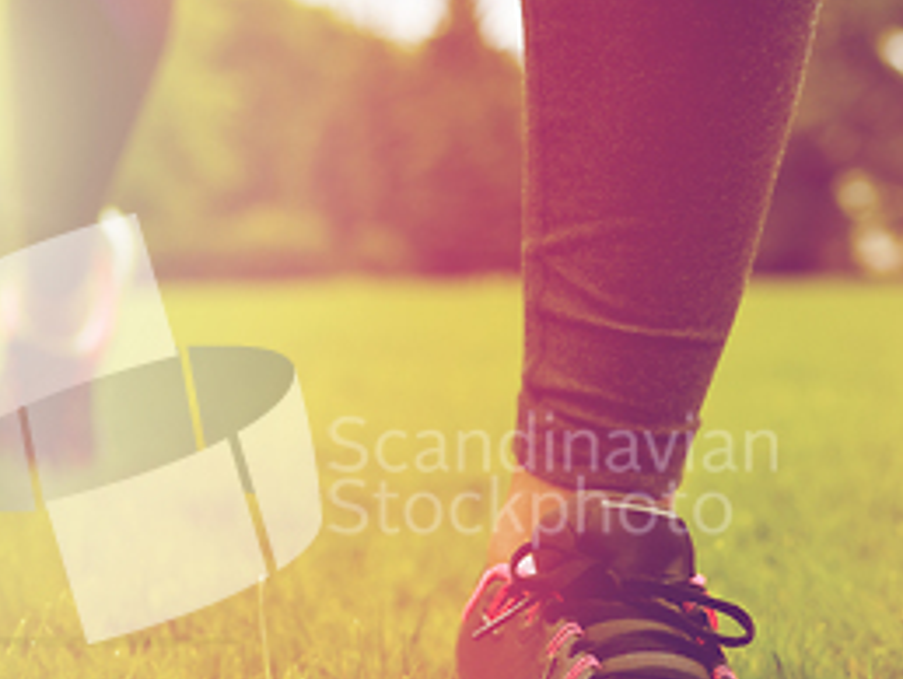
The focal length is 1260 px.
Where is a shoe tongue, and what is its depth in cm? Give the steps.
Position in the image: (617, 537)
Edges: (537, 526), (691, 551)
Size in the image = sqrt((691 - 537)^2 + (551 - 526)^2) = 156 px
Real size ≈ 5.9 cm
Depth = focal length * real size / size in the image = 1260 * 5.9 / 156 = 47.7 cm
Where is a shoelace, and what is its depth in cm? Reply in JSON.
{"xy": [645, 631], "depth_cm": 47.0}
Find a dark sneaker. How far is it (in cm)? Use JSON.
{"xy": [624, 666], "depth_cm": 45.7}
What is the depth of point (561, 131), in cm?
47.8
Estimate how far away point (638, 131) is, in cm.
46.1
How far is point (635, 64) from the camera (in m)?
0.46
